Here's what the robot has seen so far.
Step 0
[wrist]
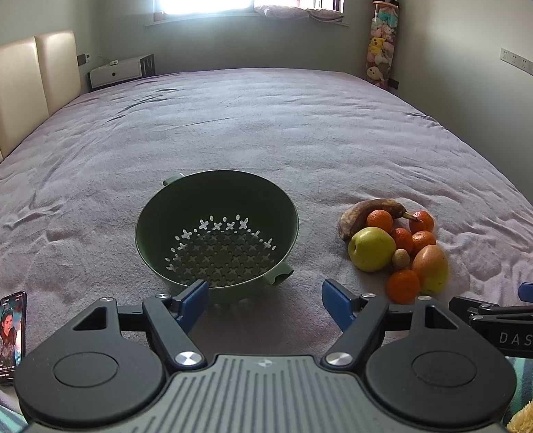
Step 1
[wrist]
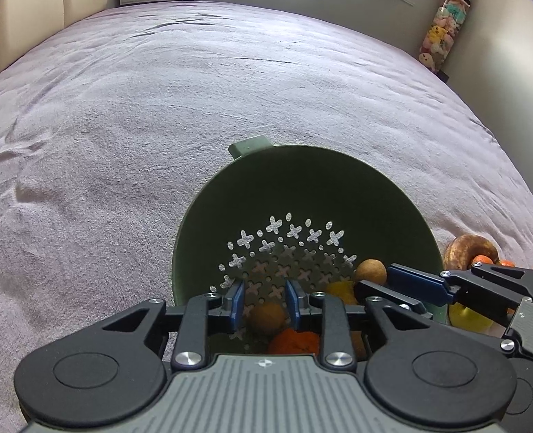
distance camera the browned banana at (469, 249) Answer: around 252 millimetres
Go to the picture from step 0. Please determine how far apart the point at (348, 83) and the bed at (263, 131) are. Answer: around 950 millimetres
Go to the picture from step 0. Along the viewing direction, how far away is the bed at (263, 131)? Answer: around 687 millimetres
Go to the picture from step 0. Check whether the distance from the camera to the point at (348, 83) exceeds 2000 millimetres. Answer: no
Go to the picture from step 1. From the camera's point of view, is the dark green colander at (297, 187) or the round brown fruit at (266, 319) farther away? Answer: the dark green colander
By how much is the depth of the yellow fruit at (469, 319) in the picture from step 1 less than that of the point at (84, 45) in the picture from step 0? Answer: 1146 millimetres
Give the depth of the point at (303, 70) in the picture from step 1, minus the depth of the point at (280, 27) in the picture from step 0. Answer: -1353 millimetres
